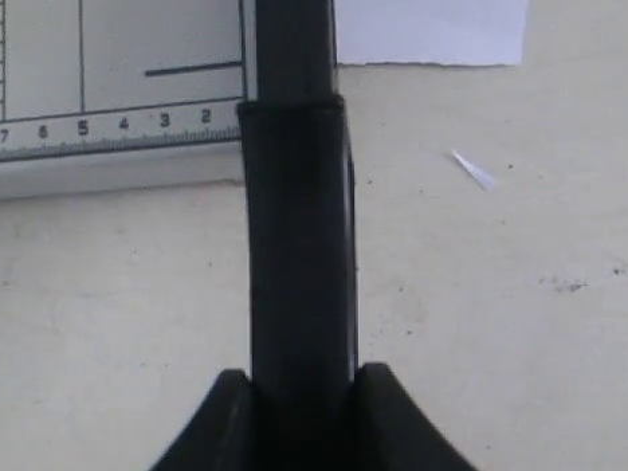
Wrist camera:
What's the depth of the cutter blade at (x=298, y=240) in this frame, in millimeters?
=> Roughly 101mm.
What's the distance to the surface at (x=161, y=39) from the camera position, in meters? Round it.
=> Roughly 0.15m.
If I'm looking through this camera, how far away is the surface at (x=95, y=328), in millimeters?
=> Roughly 187mm.
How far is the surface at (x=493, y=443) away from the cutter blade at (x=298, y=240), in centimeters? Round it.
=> Roughly 10cm.
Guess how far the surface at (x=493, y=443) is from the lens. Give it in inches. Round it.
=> Roughly 7in.
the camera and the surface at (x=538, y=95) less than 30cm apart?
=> Yep.
